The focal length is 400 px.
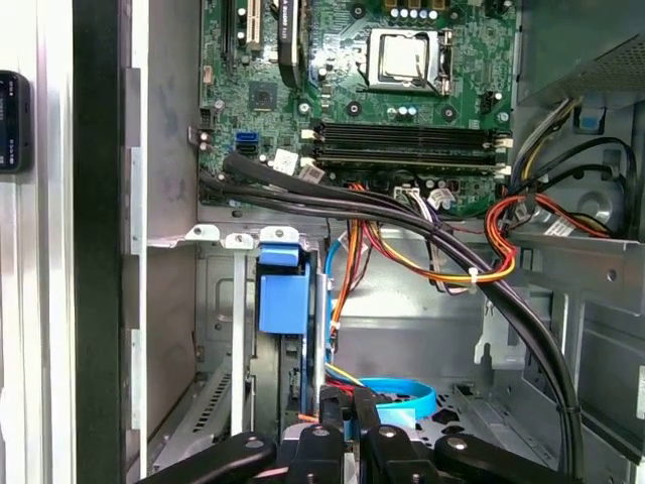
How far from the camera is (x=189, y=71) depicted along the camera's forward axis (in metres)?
0.291

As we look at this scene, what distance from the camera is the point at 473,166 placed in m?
0.283

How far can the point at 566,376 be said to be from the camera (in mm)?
209

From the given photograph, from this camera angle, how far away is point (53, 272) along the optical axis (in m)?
0.333

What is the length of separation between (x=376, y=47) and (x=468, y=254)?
0.570 feet

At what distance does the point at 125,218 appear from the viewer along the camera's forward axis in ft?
0.531

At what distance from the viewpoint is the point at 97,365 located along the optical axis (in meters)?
0.162

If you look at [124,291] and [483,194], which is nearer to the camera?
[124,291]

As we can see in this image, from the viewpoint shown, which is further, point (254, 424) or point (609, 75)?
point (609, 75)

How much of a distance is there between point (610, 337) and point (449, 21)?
10.09 inches

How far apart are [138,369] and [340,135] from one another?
0.212 m

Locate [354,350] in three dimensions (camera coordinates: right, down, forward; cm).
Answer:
(2.7, 8.8, 34.0)

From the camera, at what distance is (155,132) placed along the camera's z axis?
0.768ft

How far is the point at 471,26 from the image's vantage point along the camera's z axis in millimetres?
308

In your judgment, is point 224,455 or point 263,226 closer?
point 224,455

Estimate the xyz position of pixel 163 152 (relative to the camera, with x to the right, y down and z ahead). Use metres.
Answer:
(-0.099, -0.059, 0.247)

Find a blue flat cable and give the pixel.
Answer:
[397,388]

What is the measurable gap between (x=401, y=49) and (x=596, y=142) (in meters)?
0.158
